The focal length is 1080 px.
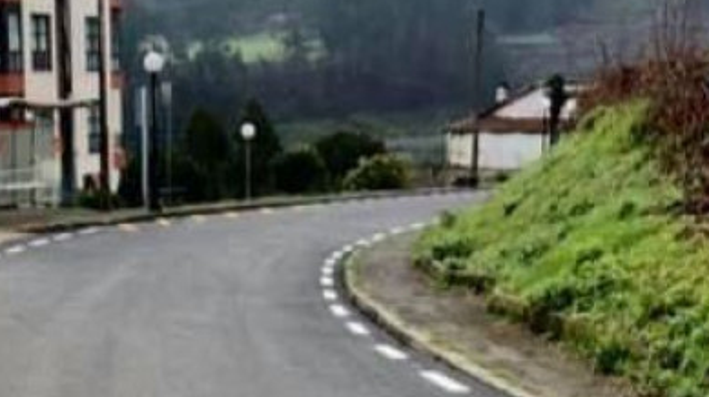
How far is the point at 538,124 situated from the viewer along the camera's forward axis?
6094 centimetres

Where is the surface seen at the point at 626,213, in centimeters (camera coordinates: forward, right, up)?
(1183, 276, -14)

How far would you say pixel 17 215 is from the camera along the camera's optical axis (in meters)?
24.8

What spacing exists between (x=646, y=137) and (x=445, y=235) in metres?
3.57

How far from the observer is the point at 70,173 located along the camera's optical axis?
34.2m

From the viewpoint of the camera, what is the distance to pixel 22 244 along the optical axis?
65.2 feet

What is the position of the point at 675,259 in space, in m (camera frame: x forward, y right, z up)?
(9.71, 2.65, -0.50)

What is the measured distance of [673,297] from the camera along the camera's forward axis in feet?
29.0

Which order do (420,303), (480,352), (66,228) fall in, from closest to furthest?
1. (480,352)
2. (420,303)
3. (66,228)

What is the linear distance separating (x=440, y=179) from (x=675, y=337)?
43.2 metres

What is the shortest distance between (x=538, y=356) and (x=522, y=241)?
161 inches

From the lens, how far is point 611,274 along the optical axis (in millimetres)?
9944

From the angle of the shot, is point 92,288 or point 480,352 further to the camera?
point 92,288

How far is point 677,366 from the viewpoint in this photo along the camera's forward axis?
811cm

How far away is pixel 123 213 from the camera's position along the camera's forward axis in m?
26.3

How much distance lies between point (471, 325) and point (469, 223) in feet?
20.5

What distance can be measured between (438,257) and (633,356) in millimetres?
6888

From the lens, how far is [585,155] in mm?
15391

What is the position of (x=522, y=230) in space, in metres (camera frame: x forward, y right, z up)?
(14.33, 2.09, -0.39)

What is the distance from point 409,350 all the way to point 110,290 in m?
5.14

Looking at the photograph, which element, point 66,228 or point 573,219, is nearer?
point 573,219

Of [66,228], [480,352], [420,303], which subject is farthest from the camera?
[66,228]
